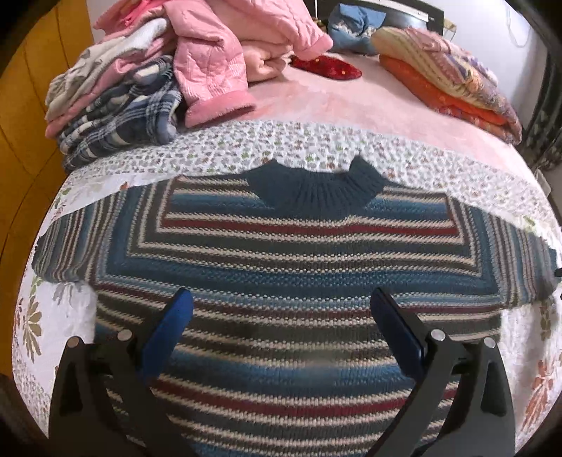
Which one's further back, the spot at (237, 123) or the spot at (229, 190)? the spot at (237, 123)
Quick one: the spot at (267, 225) nearer the lens than the spot at (168, 95)? yes
The spot at (204, 95) and the spot at (193, 191): which is further from the camera? the spot at (204, 95)
Based on this photo, what's the distance between the spot at (229, 190) and the spot at (204, 95)? about 24.1 centimetres
How far does the spot at (288, 400) lie from the point of view of this shot? about 14.5 centimetres
